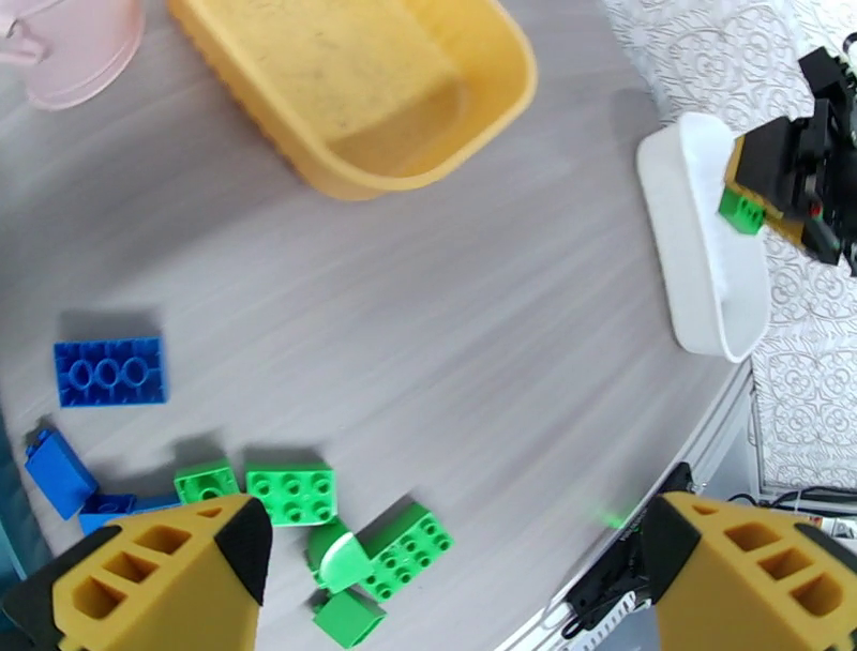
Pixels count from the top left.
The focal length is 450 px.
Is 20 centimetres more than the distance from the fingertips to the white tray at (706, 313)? no
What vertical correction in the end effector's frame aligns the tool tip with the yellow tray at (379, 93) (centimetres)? up by 9.1 centimetres
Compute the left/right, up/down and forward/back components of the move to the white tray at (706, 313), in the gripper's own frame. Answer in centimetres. right by 24.8 centimetres, down by 8.3 centimetres, forward by 27.1 centimetres
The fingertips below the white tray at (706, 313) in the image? yes
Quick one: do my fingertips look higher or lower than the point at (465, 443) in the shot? lower
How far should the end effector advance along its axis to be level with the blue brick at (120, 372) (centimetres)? 8.1 centimetres
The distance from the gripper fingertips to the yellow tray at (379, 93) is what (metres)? 0.259 metres
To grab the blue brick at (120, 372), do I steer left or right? left
